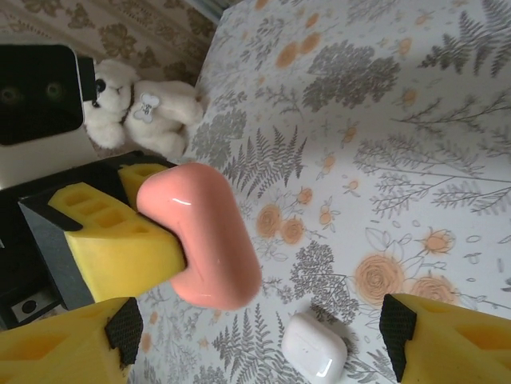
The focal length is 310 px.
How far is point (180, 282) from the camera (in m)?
0.122
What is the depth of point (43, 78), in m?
0.135
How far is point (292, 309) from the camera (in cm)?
30.4
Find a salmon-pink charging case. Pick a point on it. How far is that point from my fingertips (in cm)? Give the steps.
Where the fingertips would meet: at (261, 310), depth ≈ 9.3 cm
Salmon-pink charging case: at (188, 198), depth ≈ 10.4 cm
Forward = object depth - fingertip depth = 10.4 - 9.3 = 1.1 cm
Right of the fingertips ≈ -2.4 cm
Down from the fingertips ≈ -3.4 cm
Total distance = √(forward² + right² + down²) = √(1.1² + (-2.4)² + (-3.4)²) = 4.3 cm
